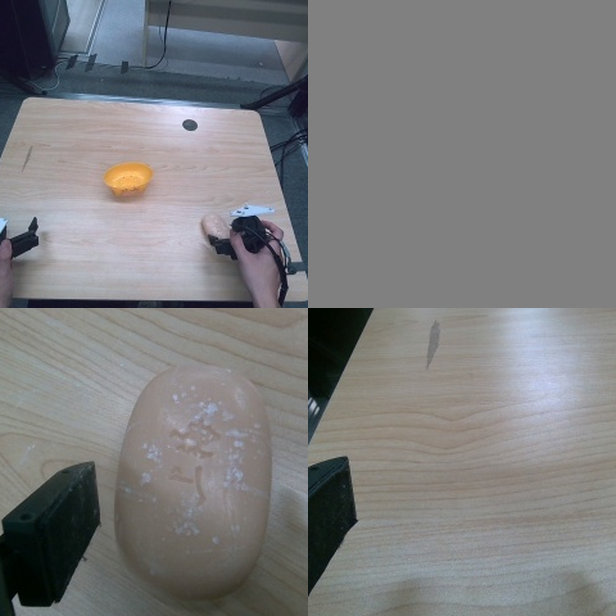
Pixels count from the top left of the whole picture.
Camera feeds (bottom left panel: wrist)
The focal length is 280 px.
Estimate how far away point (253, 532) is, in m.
0.09
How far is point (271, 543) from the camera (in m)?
0.11
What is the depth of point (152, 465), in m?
0.10
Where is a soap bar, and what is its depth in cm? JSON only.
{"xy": [191, 481], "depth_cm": 9.4}
